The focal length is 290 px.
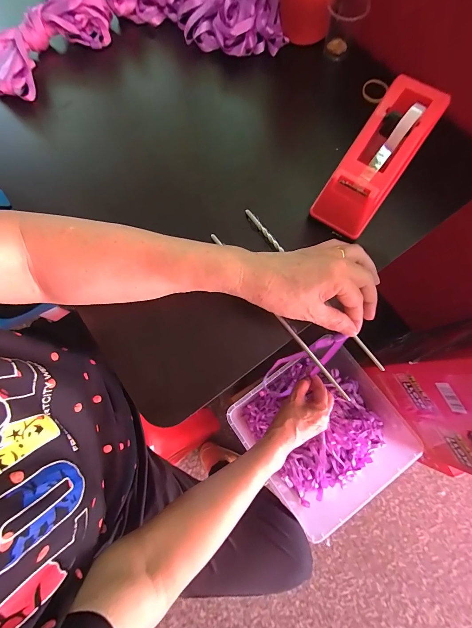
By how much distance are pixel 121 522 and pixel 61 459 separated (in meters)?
0.218

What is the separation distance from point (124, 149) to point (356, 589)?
1331 millimetres

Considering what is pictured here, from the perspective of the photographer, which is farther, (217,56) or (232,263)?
(217,56)

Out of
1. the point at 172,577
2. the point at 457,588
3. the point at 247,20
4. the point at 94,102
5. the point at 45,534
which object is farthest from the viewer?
the point at 457,588

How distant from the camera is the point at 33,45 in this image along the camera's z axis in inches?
15.96

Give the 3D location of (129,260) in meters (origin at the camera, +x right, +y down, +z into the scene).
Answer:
(-0.096, -0.048, 0.258)

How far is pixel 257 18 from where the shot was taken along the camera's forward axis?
37.4 centimetres

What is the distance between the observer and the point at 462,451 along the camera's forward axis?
0.471m

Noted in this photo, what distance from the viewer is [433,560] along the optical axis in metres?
0.903

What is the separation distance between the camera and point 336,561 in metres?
0.895

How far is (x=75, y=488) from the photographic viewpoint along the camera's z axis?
0.808 feet

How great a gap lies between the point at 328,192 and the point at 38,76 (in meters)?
0.457

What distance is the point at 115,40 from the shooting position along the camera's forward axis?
42.0 cm

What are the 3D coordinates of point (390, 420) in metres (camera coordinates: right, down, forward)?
(0.367, 0.252, 0.680)

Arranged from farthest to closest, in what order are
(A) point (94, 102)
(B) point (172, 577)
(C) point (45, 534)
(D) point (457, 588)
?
(D) point (457, 588)
(A) point (94, 102)
(B) point (172, 577)
(C) point (45, 534)

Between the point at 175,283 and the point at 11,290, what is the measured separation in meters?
0.155

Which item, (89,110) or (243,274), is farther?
(89,110)

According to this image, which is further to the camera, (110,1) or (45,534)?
(110,1)

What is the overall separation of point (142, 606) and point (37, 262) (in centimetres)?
33.1

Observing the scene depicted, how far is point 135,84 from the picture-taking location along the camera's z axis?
43.4 centimetres

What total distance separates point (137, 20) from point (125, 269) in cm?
42.8

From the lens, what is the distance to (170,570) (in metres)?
0.308

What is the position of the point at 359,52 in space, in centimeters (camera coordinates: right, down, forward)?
(17.1, -36.1, 39.5)
